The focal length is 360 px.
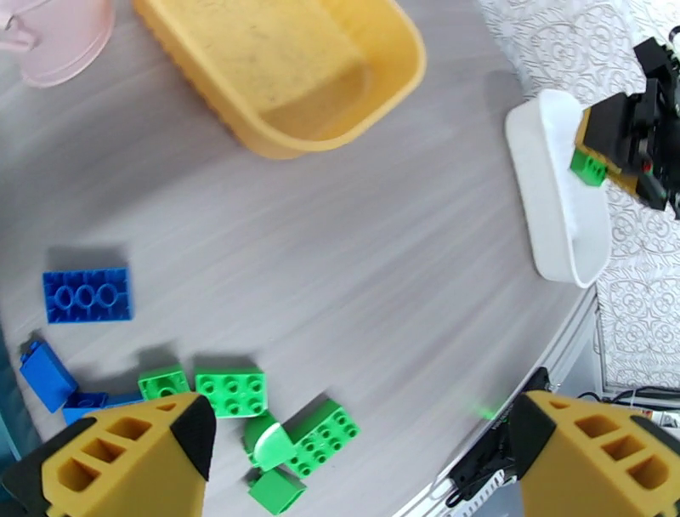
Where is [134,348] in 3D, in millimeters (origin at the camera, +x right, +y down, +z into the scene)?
(-141, 63, 194)

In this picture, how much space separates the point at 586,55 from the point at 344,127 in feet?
1.266

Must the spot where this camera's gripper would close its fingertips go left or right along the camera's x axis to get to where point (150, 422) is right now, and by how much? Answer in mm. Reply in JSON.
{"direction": "left", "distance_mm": 51}

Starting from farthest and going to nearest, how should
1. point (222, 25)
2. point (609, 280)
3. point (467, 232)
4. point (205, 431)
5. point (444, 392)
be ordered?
1. point (609, 280)
2. point (467, 232)
3. point (444, 392)
4. point (222, 25)
5. point (205, 431)

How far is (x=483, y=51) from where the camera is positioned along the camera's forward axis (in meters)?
0.399

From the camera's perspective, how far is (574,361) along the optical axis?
0.475 meters

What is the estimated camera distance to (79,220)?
6.99 inches

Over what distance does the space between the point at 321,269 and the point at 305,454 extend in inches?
5.54

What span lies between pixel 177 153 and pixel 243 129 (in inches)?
2.26

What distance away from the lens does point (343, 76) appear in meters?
0.280

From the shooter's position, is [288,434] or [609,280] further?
[609,280]

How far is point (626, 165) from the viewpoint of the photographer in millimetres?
178

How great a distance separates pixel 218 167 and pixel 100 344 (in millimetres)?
146

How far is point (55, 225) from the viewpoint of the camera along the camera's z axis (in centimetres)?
16.8

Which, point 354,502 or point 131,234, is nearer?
point 131,234

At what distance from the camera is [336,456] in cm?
26.3

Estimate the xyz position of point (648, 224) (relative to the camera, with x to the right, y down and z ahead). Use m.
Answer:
(0.441, -0.039, 0.378)

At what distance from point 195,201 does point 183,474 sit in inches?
7.31

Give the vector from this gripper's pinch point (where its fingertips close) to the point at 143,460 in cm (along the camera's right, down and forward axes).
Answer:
(-4.6, -0.4, -3.5)

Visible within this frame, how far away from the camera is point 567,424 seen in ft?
0.212

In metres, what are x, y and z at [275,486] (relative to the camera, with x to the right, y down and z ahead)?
(-0.055, 0.172, 0.213)

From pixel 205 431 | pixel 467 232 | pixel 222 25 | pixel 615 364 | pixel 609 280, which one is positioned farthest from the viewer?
pixel 615 364

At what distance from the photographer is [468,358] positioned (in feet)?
1.132

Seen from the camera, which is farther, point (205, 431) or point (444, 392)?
point (444, 392)

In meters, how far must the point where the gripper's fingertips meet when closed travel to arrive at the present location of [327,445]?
0.179

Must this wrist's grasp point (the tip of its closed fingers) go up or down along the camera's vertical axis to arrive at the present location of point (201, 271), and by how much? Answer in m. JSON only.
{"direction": "up", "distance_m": 0.035}

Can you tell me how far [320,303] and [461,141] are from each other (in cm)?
22.8
